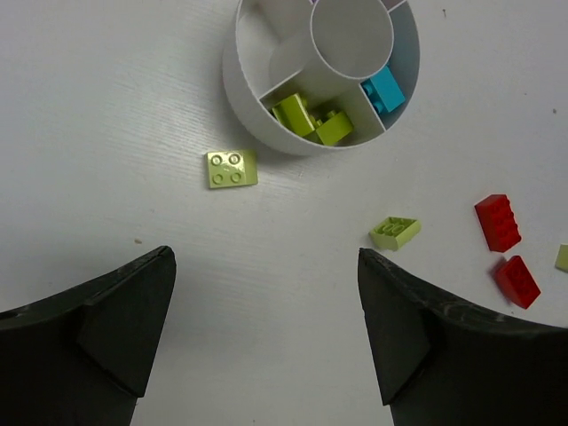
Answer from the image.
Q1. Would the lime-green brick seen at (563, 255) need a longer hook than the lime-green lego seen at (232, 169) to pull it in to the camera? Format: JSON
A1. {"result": "yes"}

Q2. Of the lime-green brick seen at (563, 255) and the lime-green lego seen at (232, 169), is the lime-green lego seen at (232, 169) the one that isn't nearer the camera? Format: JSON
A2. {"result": "no"}

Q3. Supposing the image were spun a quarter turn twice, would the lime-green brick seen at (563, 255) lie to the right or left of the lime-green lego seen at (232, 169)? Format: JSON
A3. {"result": "left"}

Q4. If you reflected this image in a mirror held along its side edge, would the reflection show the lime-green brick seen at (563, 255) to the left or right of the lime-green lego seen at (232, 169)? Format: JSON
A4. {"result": "left"}

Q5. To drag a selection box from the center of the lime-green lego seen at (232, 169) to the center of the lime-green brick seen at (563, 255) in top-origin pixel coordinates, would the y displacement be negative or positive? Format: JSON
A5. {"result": "positive"}

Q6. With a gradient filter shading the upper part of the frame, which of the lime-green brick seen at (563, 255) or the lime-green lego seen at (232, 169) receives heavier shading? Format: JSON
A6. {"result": "the lime-green lego"}

